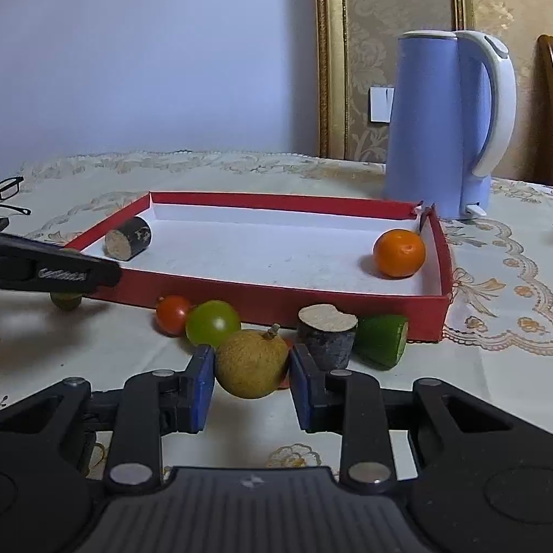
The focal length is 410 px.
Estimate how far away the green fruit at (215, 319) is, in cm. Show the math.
Actual size ≈ 3.3 cm
Endpoints: (190, 340), (231, 306)
Size in pixels = √((231 − 190)² + (340 − 306)²) = 53 px
Distance = focal length × actual size ÷ size in pixels = 410 × 3.3 ÷ 53 = 25.5 cm
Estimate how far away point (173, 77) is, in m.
1.093
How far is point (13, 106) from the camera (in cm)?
119.0
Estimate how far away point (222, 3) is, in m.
0.984
